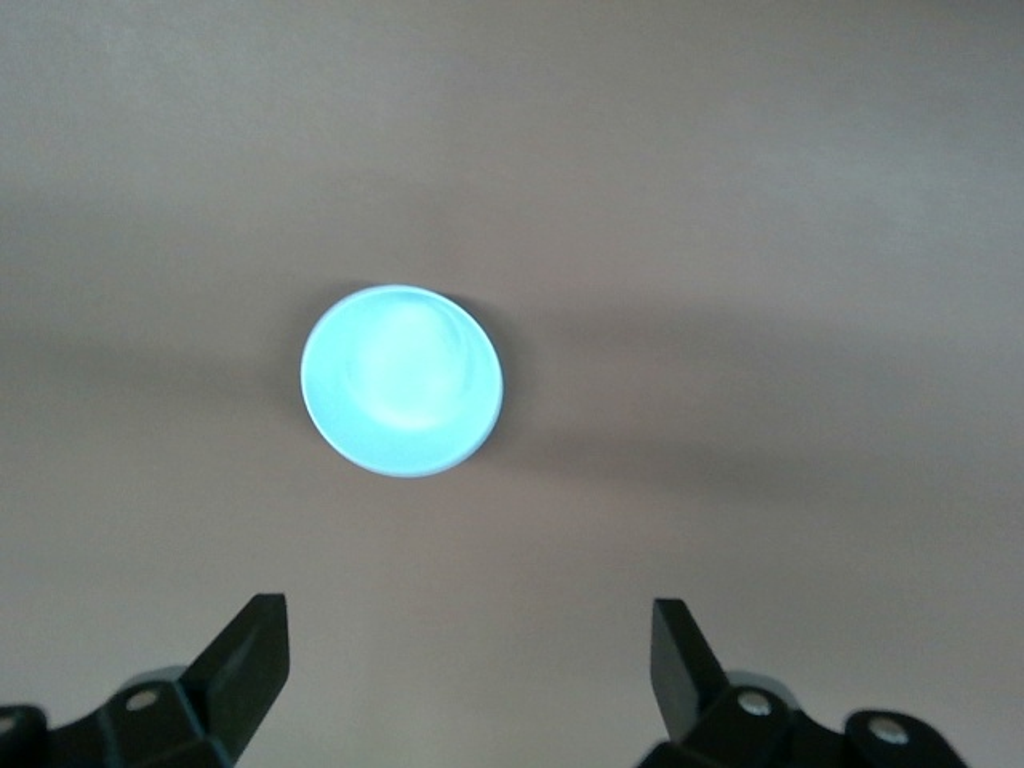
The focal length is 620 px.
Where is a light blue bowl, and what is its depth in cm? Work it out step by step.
Location: (400, 367)
Opposite edges: (301, 380), (501, 380)
Span in pixels = 501 − 301 = 200 px
Real span ≈ 12.1 cm
Depth = focal length × real span / span in pixels = 620 × 12.1 / 200 = 37.5 cm
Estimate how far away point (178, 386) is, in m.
0.409
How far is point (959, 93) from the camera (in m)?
0.371
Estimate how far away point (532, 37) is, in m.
0.354
